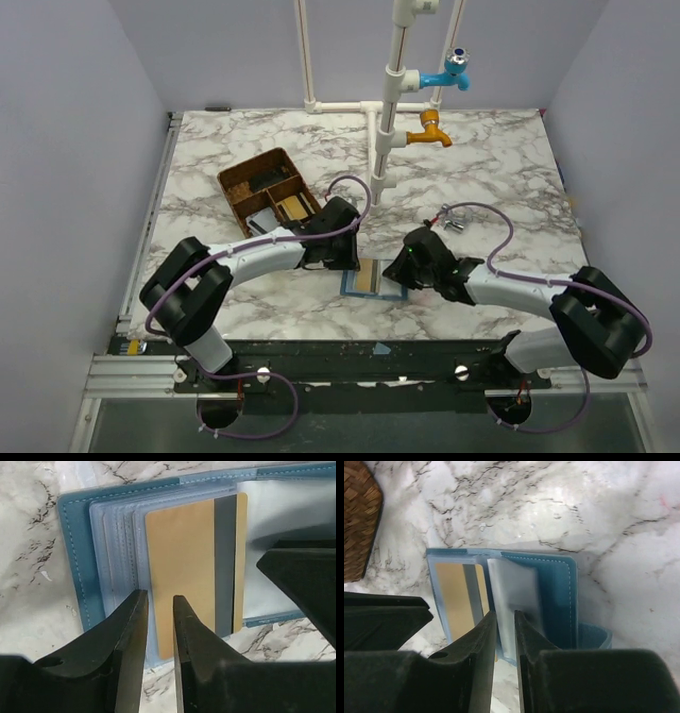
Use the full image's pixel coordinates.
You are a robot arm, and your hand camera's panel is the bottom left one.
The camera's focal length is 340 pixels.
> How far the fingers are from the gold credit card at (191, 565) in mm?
Roughly 30 millimeters.
